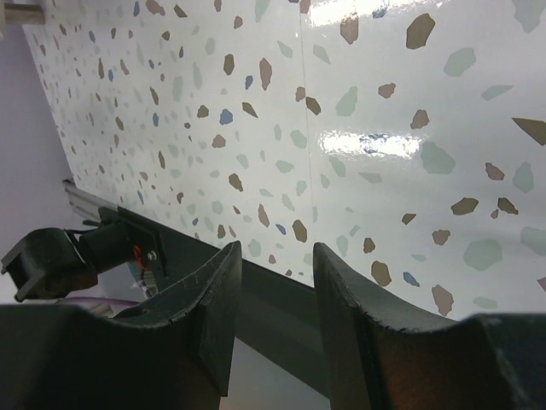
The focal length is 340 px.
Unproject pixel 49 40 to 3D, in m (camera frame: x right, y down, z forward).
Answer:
(-0.343, -0.252, 0.493)

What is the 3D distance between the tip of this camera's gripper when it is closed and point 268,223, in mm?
140

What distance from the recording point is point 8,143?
0.605 metres

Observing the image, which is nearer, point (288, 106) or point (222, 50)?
point (288, 106)

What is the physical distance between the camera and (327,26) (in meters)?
0.192

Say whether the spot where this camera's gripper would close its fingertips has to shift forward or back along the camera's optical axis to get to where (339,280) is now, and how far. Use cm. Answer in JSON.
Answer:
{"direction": "back", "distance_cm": 5.2}

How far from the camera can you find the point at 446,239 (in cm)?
18.7

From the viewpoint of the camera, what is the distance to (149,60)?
0.327 metres

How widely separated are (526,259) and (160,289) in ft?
1.519

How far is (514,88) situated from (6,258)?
1.759 ft

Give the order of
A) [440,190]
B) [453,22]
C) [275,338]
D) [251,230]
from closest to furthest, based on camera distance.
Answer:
[453,22]
[440,190]
[251,230]
[275,338]

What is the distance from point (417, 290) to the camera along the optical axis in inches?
8.31

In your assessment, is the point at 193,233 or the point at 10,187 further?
the point at 10,187

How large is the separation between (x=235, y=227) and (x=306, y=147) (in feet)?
0.414

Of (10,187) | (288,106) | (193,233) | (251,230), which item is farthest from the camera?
(10,187)

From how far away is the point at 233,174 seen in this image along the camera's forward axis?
0.298 m

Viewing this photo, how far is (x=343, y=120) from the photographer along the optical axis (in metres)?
0.206

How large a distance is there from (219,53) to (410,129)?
161mm

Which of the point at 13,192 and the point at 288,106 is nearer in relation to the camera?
the point at 288,106

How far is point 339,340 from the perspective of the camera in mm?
86

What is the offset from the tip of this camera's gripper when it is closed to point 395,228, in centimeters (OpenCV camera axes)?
(7.3, -0.7, 5.7)

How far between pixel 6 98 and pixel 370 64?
26.76 inches

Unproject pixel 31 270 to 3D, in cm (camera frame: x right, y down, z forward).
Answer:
(-30.1, 7.3, 40.2)

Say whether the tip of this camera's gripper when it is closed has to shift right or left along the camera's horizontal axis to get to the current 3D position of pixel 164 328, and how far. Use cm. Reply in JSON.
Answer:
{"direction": "left", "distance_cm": 1.7}

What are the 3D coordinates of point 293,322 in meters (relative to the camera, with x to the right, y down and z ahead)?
(0.013, 0.102, 0.305)

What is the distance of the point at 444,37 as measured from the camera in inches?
6.09

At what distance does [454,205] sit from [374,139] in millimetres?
57
